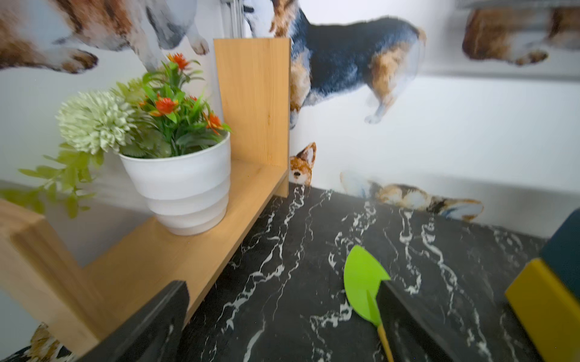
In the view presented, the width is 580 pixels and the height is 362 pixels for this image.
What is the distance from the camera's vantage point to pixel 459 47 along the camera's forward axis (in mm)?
332

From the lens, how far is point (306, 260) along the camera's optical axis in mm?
332

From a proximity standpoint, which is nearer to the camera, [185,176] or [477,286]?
[185,176]

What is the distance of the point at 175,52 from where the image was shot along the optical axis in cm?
30.2

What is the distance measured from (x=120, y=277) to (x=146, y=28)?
0.943 ft

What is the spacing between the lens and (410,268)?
1.054 feet

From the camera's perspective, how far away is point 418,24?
338 mm

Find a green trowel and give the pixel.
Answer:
(364, 282)

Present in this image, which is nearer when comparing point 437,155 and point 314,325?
point 314,325

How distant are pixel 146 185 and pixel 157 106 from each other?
0.263ft

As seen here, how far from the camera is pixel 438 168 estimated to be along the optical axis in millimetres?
422

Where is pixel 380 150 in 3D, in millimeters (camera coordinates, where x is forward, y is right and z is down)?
(448, 215, -55)

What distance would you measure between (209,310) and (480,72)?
0.543 metres

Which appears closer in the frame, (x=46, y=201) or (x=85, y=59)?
(x=46, y=201)

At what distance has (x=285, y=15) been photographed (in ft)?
1.323

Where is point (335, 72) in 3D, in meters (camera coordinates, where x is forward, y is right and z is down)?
(0.412, 0.105, -0.199)

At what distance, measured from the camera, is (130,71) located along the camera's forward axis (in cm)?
25.2

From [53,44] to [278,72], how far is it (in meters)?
0.270
